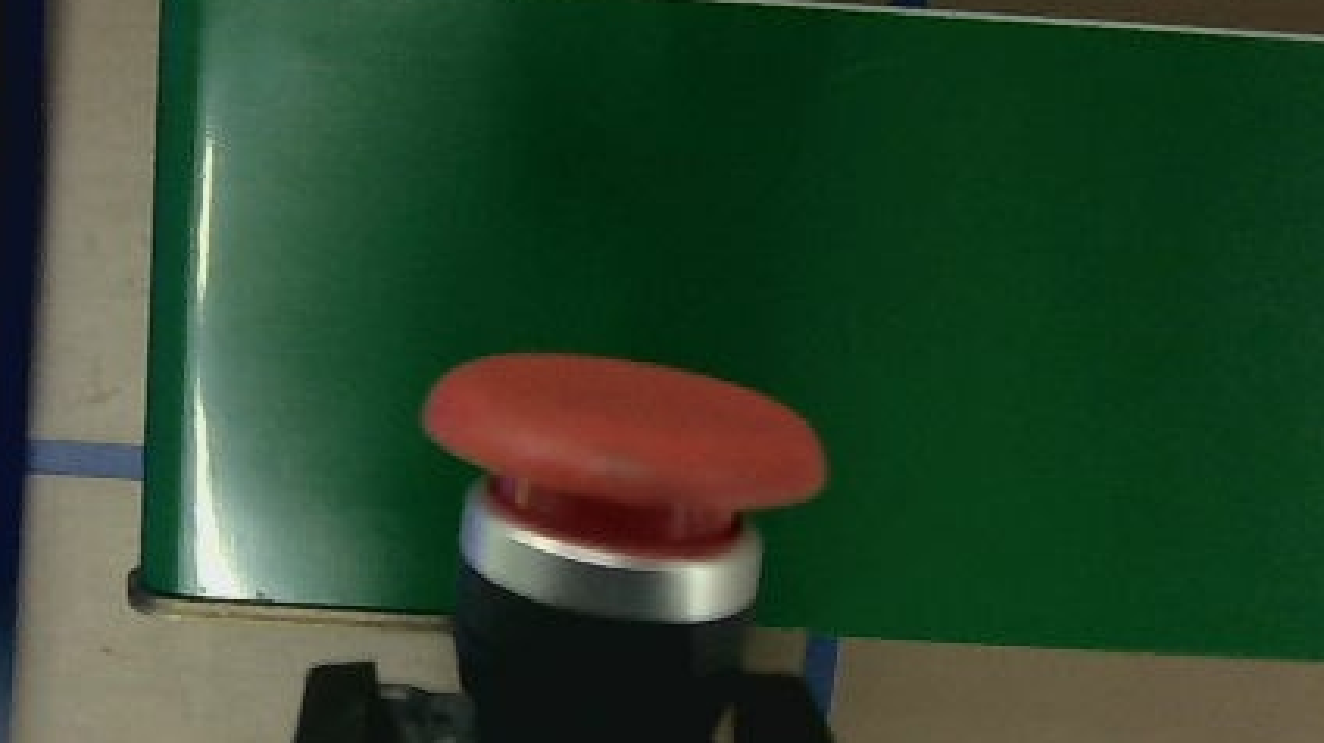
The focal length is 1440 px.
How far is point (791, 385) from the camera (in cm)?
31.9
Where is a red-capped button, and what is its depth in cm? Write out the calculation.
Pixel: (626, 454)
Edges: (426, 421), (820, 486)
Span in pixels = sqrt((820 - 426)**2 + (486 - 421)**2) = 399 px
True span ~ 4.8 cm
Depth = focal length * true span / span in pixels = 1440 * 4.8 / 399 = 17.3 cm
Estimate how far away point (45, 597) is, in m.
0.411
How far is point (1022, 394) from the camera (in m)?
0.323
